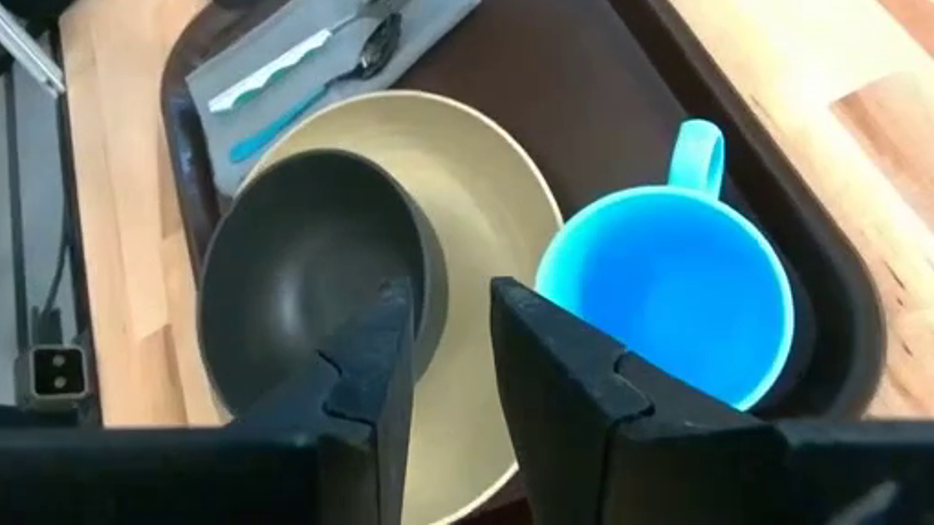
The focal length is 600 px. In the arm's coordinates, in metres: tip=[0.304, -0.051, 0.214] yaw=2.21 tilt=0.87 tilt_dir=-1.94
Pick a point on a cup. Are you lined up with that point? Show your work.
Cup: at (663, 297)
Spot straight below the gripper: (670, 369)
Gap right in the image ≈ 0.006 m
Gap up in the image ≈ 0.029 m
Image right, in the arm's axes = (cos(yaw), sin(yaw)) = (cos(2.21), sin(2.21)) = (-0.597, 0.803)
Image up, in the arm's axes = (-sin(yaw), cos(yaw)) = (-0.803, -0.597)
Move = gap right * image right + gap up * image up = 0.006 * (-0.597, 0.803) + 0.029 * (-0.803, -0.597) = (-0.027, -0.012) m
Target = tip + move = (0.304, -0.051) + (-0.027, -0.012) = (0.277, -0.063) m
Length of the move = sqrt((-0.027)^2 + (-0.012)^2) = 0.030 m
Lined up (within 0.02 m)? 0.030 >= 0.02, so no
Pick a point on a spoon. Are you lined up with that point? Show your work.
Spoon: at (376, 41)
Spot straight below the gripper: (670, 369)
Gap right in the image ≈ -0.157 m
Gap up in the image ≈ 0.225 m
Image right, in the arm's axes = (cos(yaw), sin(yaw)) = (cos(2.21), sin(2.21)) = (-0.597, 0.803)
Image up, in the arm's axes = (-sin(yaw), cos(yaw)) = (-0.803, -0.597)
Move = gap right * image right + gap up * image up = -0.157 * (-0.597, 0.803) + 0.225 * (-0.803, -0.597) = (-0.087, -0.260) m
Target = tip + move = (0.304, -0.051) + (-0.087, -0.260) = (0.217, -0.311) m
Length of the move = sqrt((-0.087)^2 + (-0.260)^2) = 0.274 m
Lined up (within 0.02 m)? 0.274 >= 0.02, so no
